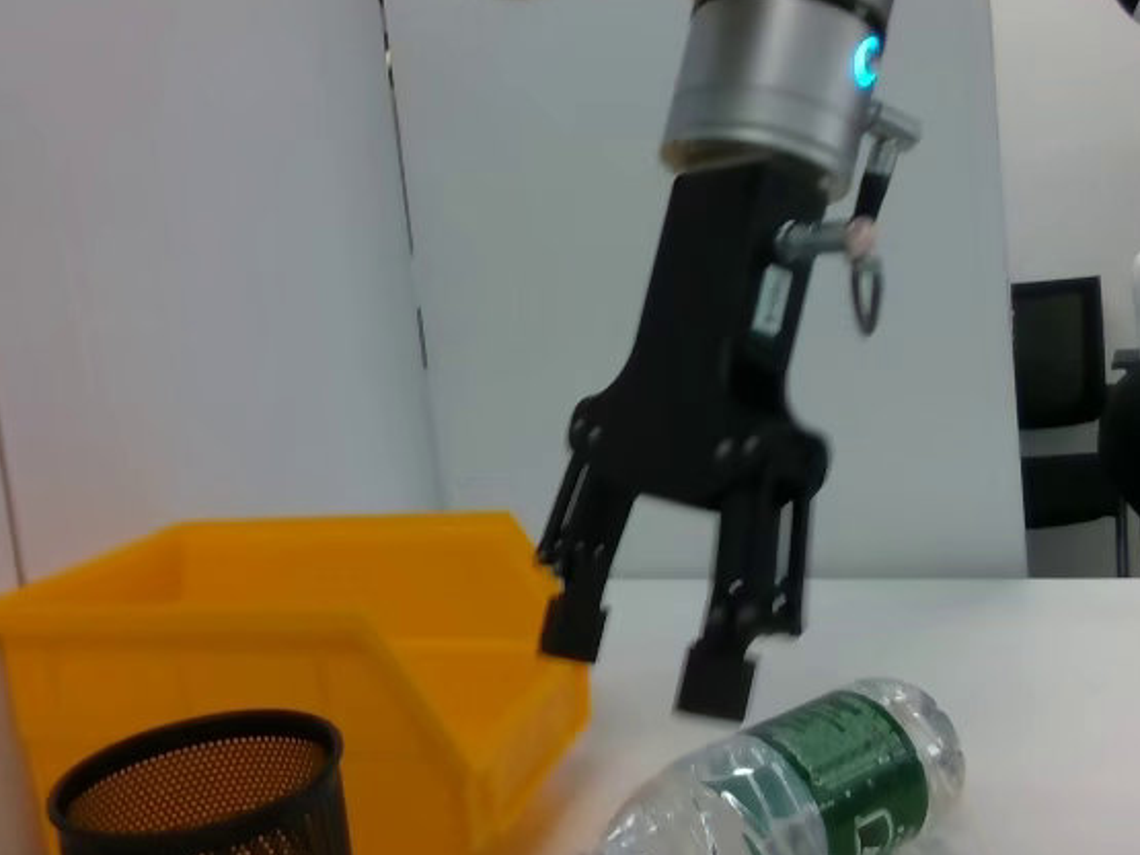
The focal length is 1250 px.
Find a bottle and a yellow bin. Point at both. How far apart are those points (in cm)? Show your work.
Bottle: pixel (832, 782), depth ≈ 42.4 cm
Yellow bin: pixel (358, 648), depth ≈ 44.2 cm
Offset in the image plane ≈ 16.8 cm
Depth offset = 44.2 - 42.4 = 1.8 cm
Total distance = √(offset in the image plane² + depth offset²) = √(16.8² + 1.8²) = 16.9 cm
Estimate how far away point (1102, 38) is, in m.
2.472
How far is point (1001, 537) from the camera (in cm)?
76.9
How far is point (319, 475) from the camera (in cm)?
74.1
